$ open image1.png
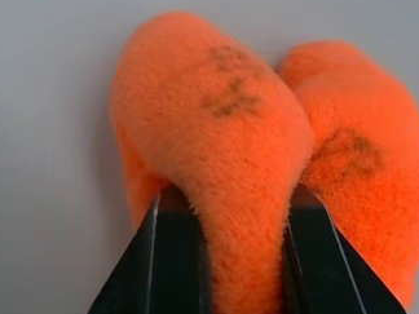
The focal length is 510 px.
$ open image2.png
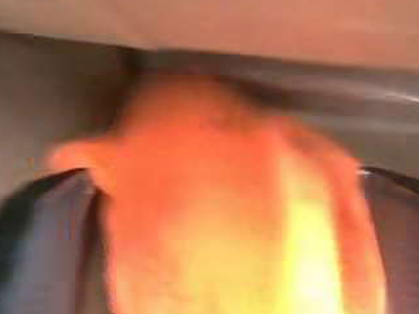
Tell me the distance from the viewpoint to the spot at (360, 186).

Approximately 10.4 centimetres.

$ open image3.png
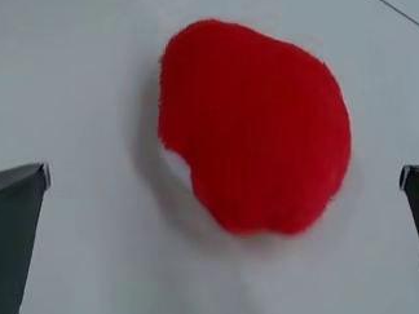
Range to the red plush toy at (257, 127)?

Maybe 15.4 centimetres.

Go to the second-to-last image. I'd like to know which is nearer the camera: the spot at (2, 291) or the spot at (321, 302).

The nearer one is the spot at (2, 291).

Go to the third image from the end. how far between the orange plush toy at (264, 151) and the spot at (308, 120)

They're about 2.5 centimetres apart.

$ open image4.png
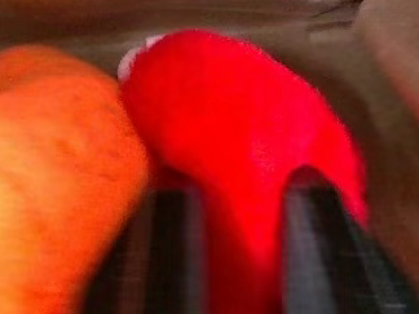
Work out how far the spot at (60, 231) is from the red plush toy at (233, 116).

Somewhere around 3.6 centimetres.

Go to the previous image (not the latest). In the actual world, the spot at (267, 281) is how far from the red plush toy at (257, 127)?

5.1 centimetres

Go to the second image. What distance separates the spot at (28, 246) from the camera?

Approximately 7.1 centimetres.

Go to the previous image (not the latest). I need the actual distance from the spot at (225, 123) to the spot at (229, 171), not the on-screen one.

roughly 1.4 centimetres

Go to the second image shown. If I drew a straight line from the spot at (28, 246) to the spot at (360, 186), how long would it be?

6.5 centimetres

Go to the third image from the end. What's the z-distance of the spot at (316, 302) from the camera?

Maybe 9.5 centimetres.

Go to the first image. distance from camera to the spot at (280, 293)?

The spot at (280, 293) sits about 6.9 centimetres away.

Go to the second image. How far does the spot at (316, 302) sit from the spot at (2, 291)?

Just about 5.6 centimetres.

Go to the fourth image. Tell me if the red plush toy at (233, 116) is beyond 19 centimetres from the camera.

No.

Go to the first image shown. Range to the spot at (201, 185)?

I'd estimate 7.3 centimetres.

